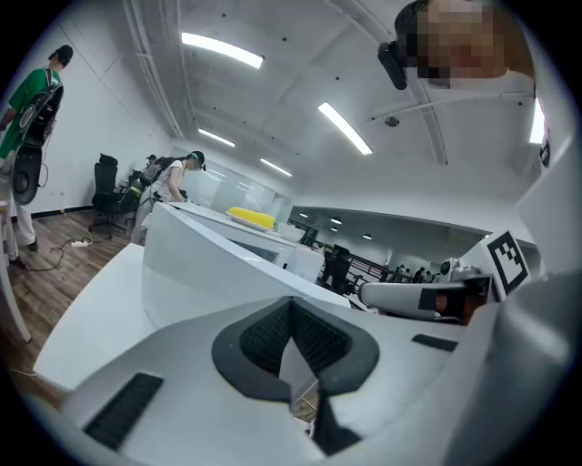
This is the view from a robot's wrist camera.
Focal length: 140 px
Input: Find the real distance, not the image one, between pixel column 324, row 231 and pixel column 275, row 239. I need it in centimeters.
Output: 584.4 centimeters.
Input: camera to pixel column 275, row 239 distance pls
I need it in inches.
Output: 14.9 inches.
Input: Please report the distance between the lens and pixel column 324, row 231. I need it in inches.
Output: 236.4 inches.
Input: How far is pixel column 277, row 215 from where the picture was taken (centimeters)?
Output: 563.6 centimeters.
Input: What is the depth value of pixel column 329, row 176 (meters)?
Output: 4.495 meters.
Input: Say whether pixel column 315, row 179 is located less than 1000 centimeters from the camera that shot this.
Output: Yes.
